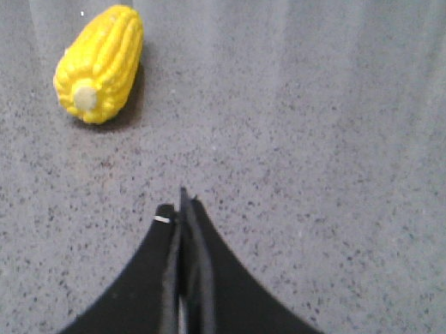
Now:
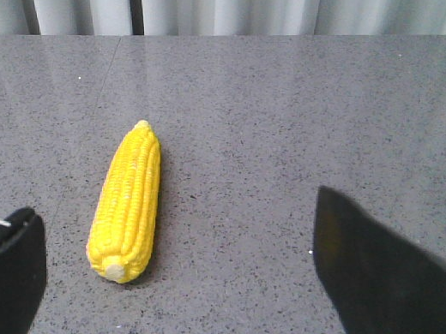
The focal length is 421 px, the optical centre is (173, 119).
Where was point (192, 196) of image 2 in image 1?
[178, 72]
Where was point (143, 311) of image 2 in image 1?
[118, 148]
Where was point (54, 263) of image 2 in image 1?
[17, 115]
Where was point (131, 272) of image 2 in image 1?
[105, 106]
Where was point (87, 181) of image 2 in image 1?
hidden
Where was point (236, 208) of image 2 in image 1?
[226, 80]
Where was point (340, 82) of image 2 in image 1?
[336, 5]
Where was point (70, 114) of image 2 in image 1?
[48, 20]
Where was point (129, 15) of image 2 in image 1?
out of view
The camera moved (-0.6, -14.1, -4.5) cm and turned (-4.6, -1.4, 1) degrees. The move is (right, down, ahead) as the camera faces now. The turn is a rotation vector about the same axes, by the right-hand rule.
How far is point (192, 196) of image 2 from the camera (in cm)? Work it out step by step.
Match in image 1: (178, 72)
Lens distortion: small
Corrected for the turn = (178, 72) rotated by (4.6, 1.4, -1) degrees = (187, 37)
Parallax in y = 37 - 196 = -159 px
Pixels from centre = 37 - 119 = -82 px
Depth = (focal length * move down - pixels from centre * move ahead) / parallax = (421 * (-14.1) - (-82) * (-4.5)) / (-159) = (-5936.1 - 369) / (-159) = -6305.1 / (-159) = 39.7 cm
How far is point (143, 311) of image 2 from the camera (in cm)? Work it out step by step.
Match in image 1: (118, 148)
Lens distortion: small
Corrected for the turn = (118, 148) rotated by (4.6, 1.4, -1) degrees = (129, 115)
Parallax in y = 115 - 311 = -196 px
Pixels from centre = 115 - 119 = -4 px
Depth = (focal length * move down - pixels from centre * move ahead) / parallax = (421 * (-14.1) - (-4) * (-4.5)) / (-196) = (-5936.1 - 18) / (-196) = -5954.1 / (-196) = 30.4 cm
